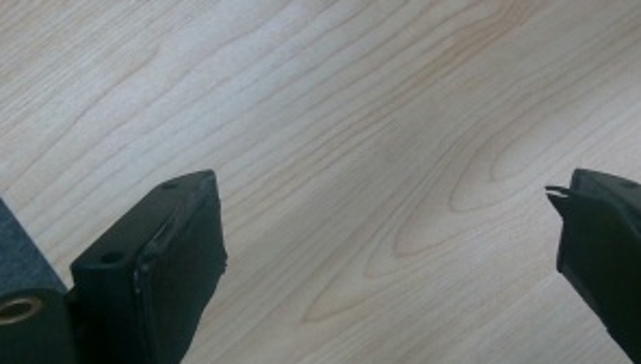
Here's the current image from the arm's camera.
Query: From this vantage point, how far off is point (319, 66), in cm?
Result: 20.5 centimetres
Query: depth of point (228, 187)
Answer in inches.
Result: 8.0 inches
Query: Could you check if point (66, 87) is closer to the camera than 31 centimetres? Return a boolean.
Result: true
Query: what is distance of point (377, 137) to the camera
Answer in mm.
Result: 200 millimetres
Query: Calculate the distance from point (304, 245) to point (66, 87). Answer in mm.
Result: 122 millimetres
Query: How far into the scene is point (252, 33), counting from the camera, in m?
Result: 0.208 metres
